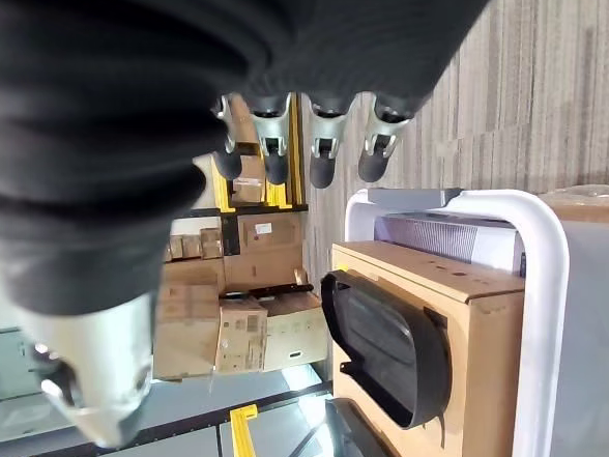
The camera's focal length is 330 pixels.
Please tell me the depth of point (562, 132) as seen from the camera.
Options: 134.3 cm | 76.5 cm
76.5 cm
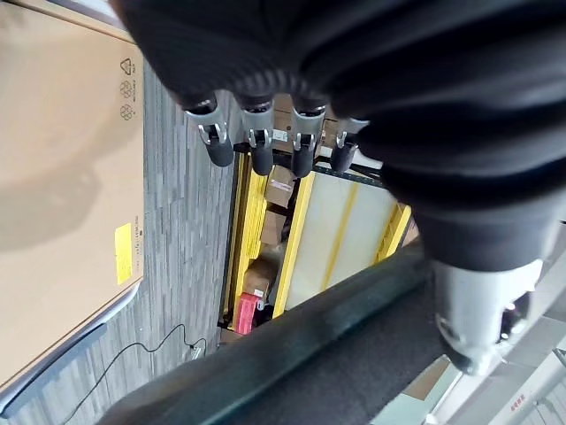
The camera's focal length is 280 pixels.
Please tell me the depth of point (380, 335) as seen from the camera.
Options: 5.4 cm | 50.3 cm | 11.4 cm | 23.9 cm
11.4 cm
